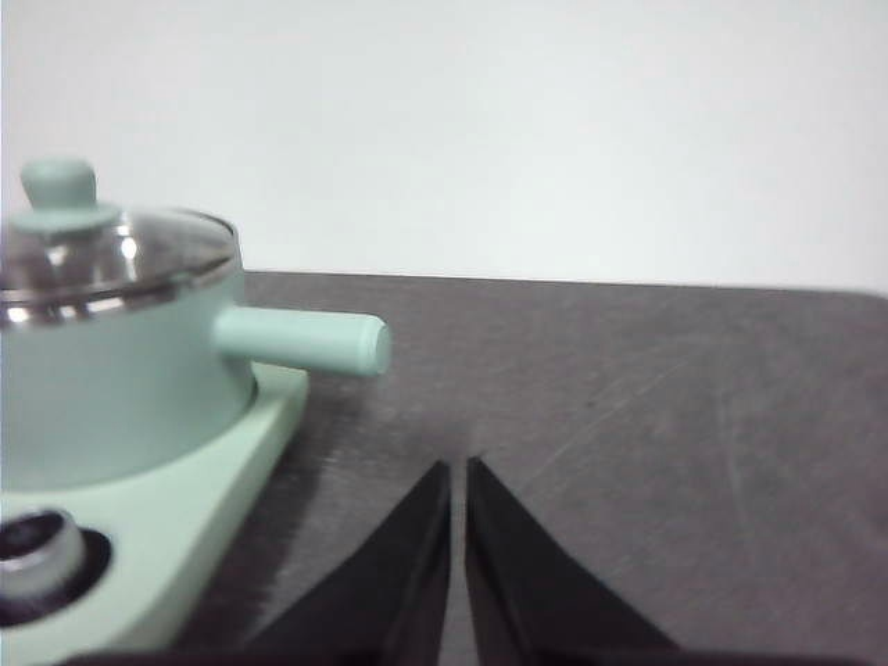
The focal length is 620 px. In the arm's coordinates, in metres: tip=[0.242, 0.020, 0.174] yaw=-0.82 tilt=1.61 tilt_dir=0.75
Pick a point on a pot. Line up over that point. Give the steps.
Pot: pixel (131, 346)
Going straight down, the gripper lands: below the image
Error right in the image ≈ -0.145 m
Error up in the image ≈ 0.153 m
Image right, in the arm's axes = (cos(yaw), sin(yaw)) = (cos(-0.82), sin(-0.82)) = (0.682, -0.731)
Image up, in the arm's axes = (-sin(yaw), cos(yaw)) = (0.731, 0.682)
Move = error right × image right + error up × image up = -0.145 × (0.682, -0.731) + 0.153 × (0.731, 0.682) = (0.013, 0.210) m
New position = tip + move = (0.242, 0.020) + (0.013, 0.210) = (0.255, 0.230) m
Distance to move = √(0.013² + 0.210²) = 0.210 m
Lined up before the move (within 0.02 m)? 0.210 ≥ 0.02, so no
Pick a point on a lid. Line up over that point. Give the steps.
Lid: pixel (81, 257)
Going straight down, the gripper lands: below the image
Error right in the image ≈ -0.170 m
Error up in the image ≈ 0.175 m
Image right, in the arm's axes = (cos(yaw), sin(yaw)) = (cos(-0.82), sin(-0.82)) = (0.682, -0.731)
Image up, in the arm's axes = (-sin(yaw), cos(yaw)) = (0.731, 0.682)
Move = error right × image right + error up × image up = -0.170 × (0.682, -0.731) + 0.175 × (0.731, 0.682) = (0.012, 0.244) m
New position = tip + move = (0.242, 0.020) + (0.012, 0.244) = (0.254, 0.264) m
Distance to move = √(0.012² + 0.244²) = 0.244 m
Lined up before the move (within 0.02 m)? 0.244 ≥ 0.02, so no
